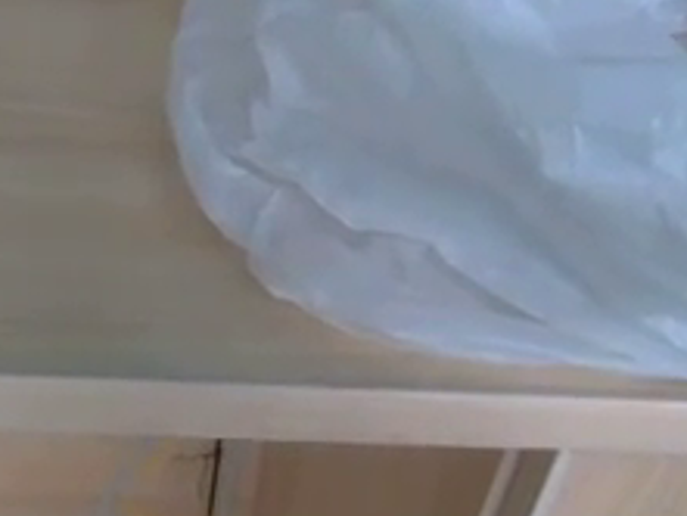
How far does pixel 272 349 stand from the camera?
28.1 centimetres

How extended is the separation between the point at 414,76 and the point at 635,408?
0.15 meters

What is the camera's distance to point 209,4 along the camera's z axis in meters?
0.37

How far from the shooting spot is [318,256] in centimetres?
29.5

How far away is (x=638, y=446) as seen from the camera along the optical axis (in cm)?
29.5

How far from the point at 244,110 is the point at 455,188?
0.241 feet

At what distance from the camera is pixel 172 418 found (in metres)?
0.27

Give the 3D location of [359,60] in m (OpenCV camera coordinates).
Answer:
(0.005, -0.066, 0.357)

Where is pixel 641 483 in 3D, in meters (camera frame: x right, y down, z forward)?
(0.093, 0.070, 0.314)

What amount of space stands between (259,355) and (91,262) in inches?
2.47

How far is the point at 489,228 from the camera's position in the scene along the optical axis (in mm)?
292

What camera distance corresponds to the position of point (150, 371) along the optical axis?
0.27 meters

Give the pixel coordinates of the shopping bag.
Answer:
[589,97]

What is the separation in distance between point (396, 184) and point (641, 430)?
0.10 metres

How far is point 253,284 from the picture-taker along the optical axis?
0.30 m
